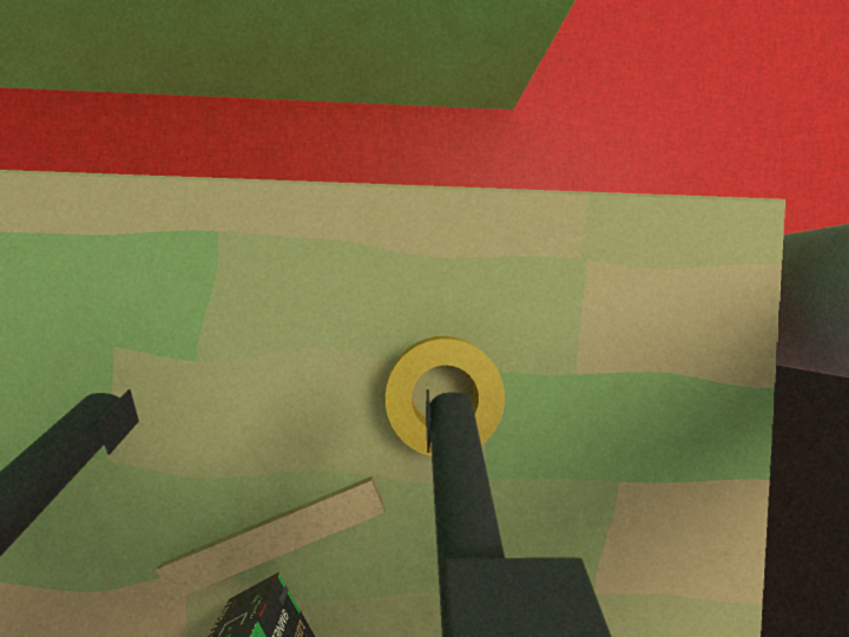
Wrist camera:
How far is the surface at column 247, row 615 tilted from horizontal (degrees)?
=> About 90°.
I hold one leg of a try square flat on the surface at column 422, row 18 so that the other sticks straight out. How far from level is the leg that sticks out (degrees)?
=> About 0°.
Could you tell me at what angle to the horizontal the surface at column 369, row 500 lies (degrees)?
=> About 0°.
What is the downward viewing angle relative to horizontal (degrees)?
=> About 87°.
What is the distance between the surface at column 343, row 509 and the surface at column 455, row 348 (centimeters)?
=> About 9.9 cm.
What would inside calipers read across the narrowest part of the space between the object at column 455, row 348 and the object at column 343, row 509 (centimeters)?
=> About 2.8 cm.
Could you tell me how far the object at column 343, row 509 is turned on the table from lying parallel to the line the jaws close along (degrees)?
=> About 22°.
